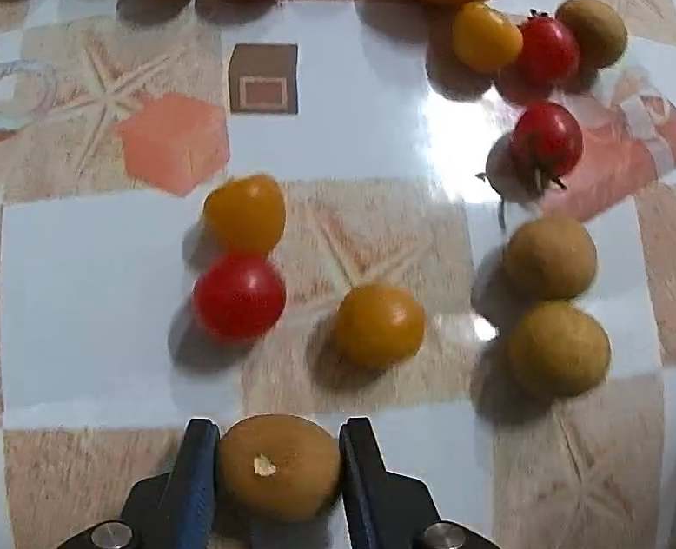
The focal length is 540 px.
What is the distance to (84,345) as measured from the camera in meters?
0.13

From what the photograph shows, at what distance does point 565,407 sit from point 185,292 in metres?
0.11

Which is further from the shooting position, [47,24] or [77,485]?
[47,24]

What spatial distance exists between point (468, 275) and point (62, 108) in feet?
0.42

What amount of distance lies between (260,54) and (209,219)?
5.9 cm

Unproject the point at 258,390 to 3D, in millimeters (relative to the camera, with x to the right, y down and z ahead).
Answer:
(-20, 29, 133)

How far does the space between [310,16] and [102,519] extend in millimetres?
160

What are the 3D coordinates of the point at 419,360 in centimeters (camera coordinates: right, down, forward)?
(2.2, 2.3, 14.1)

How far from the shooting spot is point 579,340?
12.3 centimetres

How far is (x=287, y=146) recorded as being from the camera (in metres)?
0.15

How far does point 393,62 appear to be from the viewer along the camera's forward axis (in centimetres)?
15.8

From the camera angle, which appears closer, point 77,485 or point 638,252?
point 77,485

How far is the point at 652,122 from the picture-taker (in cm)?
17.2

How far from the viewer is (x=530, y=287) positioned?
0.14 m

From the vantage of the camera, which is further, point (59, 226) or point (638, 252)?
point (638, 252)

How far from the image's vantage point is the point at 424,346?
14.2 centimetres

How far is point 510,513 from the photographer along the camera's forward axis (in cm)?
13.7

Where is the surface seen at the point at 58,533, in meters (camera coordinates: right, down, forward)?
(-0.073, 0.069, 0.117)

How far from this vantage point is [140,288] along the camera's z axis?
5.25 inches

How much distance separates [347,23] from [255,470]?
0.439 ft

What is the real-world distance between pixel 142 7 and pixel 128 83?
30mm
